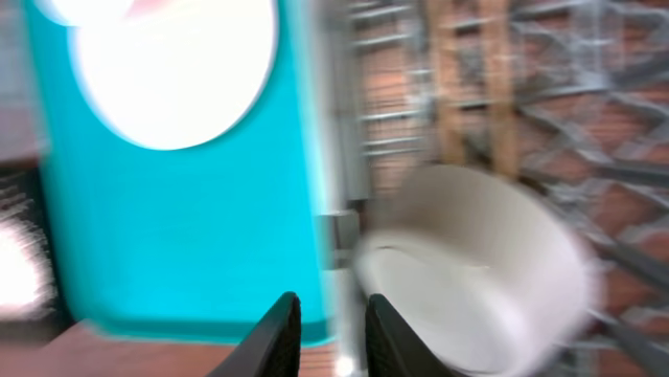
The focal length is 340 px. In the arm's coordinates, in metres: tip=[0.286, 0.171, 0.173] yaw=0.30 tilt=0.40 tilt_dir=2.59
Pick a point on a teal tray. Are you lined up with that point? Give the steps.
Teal tray: pixel (189, 240)
Spot straight below the gripper: (374, 238)
Gap right in the picture ≈ -0.190 m
Gap up in the picture ≈ -0.045 m
Picture right, in the arm's axes = (cos(yaw), sin(yaw)) = (cos(0.30), sin(0.30)) = (0.955, 0.296)
Picture up, in the arm's axes = (-sin(yaw), cos(yaw)) = (-0.296, 0.955)
Move = gap right × picture right + gap up × picture up = -0.190 × (0.955, 0.296) + (-0.045) × (-0.296, 0.955) = (-0.168, -0.099) m
New position = tip + move = (0.286, 0.171) + (-0.168, -0.099) = (0.118, 0.072) m
Distance to move = √((-0.168)² + (-0.099)²) = 0.195 m
Lined up (within 0.02 m)? 0.195 ≥ 0.02, so no
